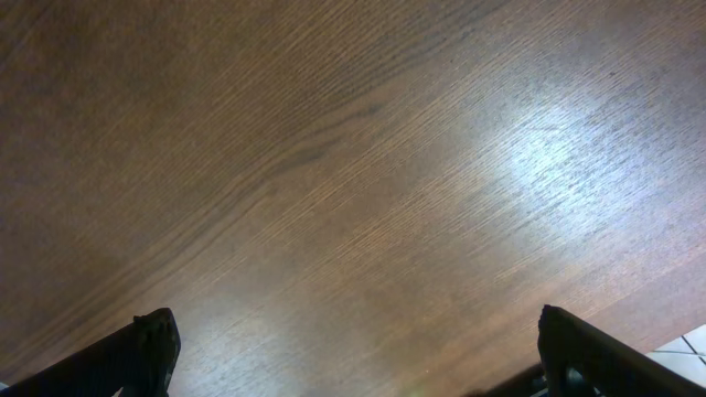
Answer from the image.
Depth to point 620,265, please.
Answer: around 31.4 centimetres
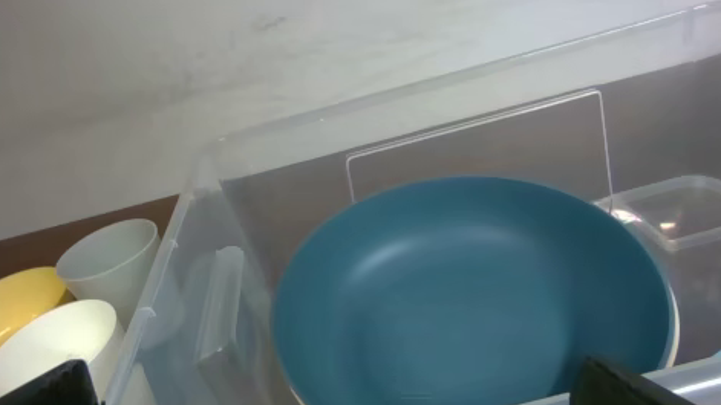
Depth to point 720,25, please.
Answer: around 34.4 centimetres
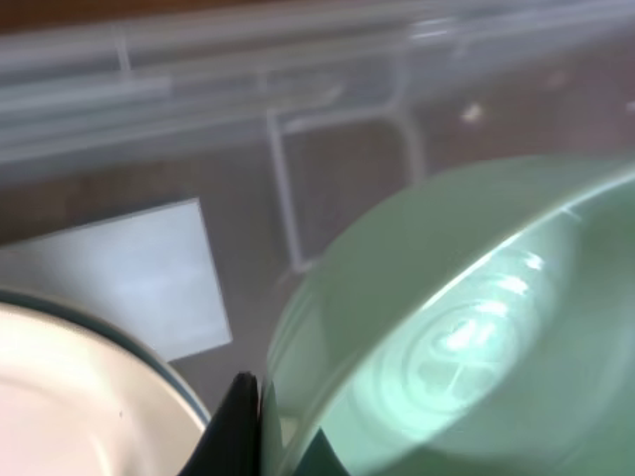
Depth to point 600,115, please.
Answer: around 29.6 centimetres
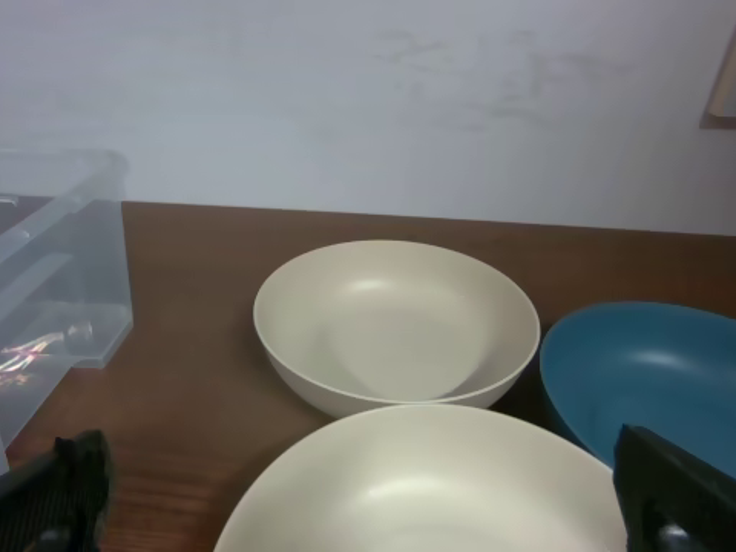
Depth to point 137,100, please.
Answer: around 57.0 centimetres
